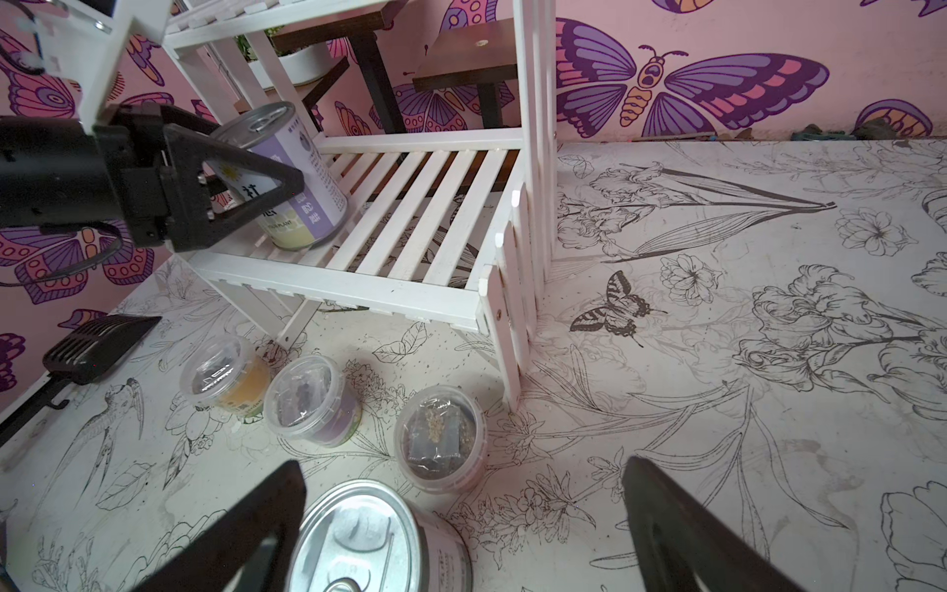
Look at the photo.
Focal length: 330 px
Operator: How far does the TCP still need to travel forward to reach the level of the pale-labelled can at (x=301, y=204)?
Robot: About 19.5 centimetres.
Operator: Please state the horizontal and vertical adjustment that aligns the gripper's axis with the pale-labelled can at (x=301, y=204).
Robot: Move the gripper 12.9 centimetres to the left and 2.8 centimetres up.
